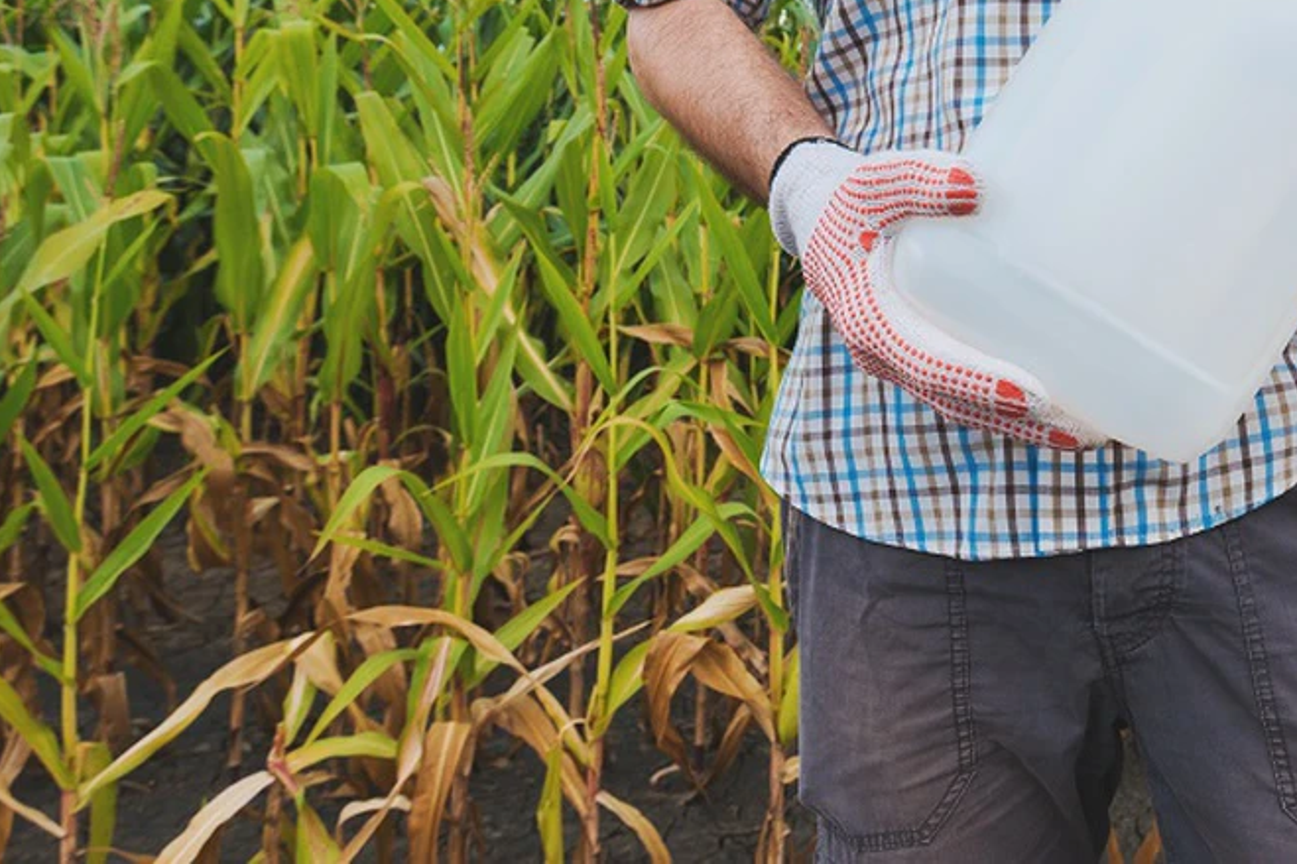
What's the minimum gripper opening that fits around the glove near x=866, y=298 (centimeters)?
approximately 9.4 cm

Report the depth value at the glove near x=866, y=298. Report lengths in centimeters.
approximately 118.3 cm

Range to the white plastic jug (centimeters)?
approximately 116.1 cm

